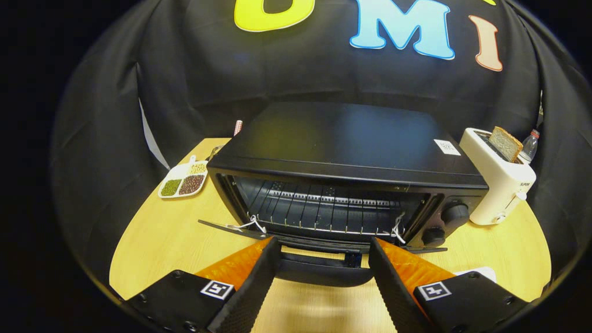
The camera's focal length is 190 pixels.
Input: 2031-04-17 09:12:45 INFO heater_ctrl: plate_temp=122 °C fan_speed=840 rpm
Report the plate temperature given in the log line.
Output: The plate temperature is 122 °C.
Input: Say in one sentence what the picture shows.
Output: The picture shows a gripper in front of an open black toaster oven on a wooden table, with a white toaster and a divided dish nearby.
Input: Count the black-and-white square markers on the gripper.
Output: Two markers.
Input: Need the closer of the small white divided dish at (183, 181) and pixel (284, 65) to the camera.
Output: The small white divided dish at (183, 181).
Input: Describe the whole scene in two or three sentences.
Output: A black toaster oven with its door open sits on a light wooden table, with a white divided dish to its left and a white toaster holding bread to its right. Black fabric hangs behind the table, with colourful letters on it. The two jaws of a gripper, with orange parts and black-and-white markers, reach in from the bottom of the view.
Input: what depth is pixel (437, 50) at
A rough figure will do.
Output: About 329 millimeters.
